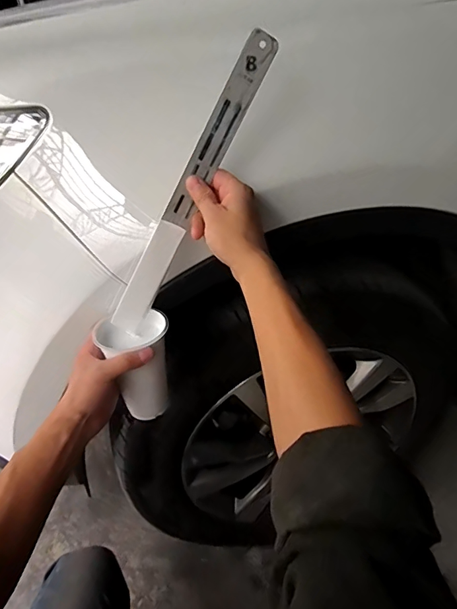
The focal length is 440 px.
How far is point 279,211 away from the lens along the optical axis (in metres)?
0.544

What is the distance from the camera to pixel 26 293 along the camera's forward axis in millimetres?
734

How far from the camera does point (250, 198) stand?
17.98 inches

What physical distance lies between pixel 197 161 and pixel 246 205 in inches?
2.91

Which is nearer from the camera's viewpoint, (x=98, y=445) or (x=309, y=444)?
(x=309, y=444)

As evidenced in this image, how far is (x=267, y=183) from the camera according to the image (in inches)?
20.74

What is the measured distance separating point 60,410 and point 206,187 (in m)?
0.286

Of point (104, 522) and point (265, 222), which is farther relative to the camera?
point (104, 522)

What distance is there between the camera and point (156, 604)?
3.019ft

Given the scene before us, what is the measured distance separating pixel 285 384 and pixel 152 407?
0.750 ft

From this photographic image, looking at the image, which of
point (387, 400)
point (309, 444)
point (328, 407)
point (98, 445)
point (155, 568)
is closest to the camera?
point (309, 444)

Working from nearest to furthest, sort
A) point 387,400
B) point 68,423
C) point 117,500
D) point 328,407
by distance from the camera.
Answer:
point 328,407 → point 68,423 → point 387,400 → point 117,500

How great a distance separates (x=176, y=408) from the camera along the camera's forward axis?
0.706 meters

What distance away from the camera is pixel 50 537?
1033 millimetres

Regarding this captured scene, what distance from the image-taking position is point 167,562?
3.311ft

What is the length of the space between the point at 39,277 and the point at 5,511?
43.1cm

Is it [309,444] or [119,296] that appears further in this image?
[119,296]

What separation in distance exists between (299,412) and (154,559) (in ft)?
2.745

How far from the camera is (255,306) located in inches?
16.83

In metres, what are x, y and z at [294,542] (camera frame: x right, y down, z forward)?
(0.044, 0.160, 0.295)

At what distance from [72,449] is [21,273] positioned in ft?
1.319

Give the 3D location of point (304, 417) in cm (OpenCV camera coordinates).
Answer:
(6.4, 9.6, 37.5)

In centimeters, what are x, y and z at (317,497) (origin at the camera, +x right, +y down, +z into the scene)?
(6.0, 13.0, 29.8)
